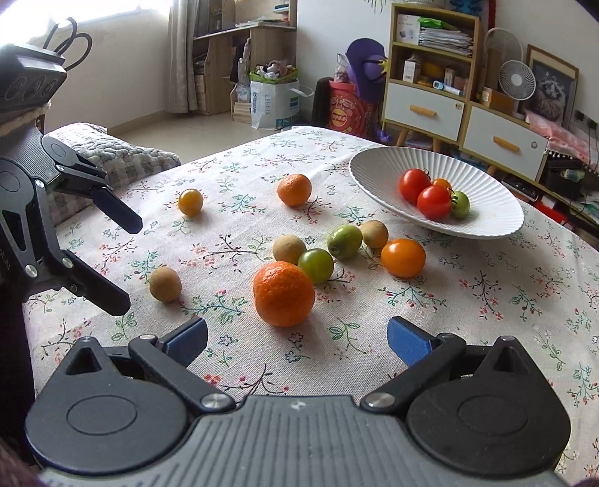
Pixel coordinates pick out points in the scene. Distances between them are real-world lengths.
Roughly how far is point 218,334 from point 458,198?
269 mm

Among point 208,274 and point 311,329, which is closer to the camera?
point 311,329

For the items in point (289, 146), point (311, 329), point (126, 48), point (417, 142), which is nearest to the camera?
point (311, 329)

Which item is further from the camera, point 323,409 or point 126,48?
point 126,48

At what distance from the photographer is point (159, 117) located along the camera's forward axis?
1959mm

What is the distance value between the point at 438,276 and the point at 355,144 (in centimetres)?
32.4

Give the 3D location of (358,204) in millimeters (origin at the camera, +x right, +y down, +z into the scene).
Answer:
(68, -55, 301)

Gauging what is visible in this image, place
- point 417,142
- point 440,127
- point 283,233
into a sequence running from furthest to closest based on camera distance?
point 417,142
point 440,127
point 283,233

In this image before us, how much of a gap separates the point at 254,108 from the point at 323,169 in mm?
1451

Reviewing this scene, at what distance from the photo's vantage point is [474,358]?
0.242ft

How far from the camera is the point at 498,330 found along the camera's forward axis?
17.3cm

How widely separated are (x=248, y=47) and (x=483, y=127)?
1.39 m

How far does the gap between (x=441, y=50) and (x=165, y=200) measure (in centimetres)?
116.5

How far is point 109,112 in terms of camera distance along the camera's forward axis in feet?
5.27

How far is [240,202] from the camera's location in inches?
11.90

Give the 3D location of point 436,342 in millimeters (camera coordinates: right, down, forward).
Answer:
(53, 33, 92)

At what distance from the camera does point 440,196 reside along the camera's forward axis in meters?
0.25

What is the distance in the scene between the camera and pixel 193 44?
161.9 centimetres

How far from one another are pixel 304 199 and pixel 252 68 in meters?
1.61

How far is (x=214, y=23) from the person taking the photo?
1.69m

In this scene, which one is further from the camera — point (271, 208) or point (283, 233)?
point (271, 208)

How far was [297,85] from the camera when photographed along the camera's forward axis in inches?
57.09

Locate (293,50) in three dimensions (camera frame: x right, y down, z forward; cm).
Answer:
(-2.2, -134.8, 148.5)
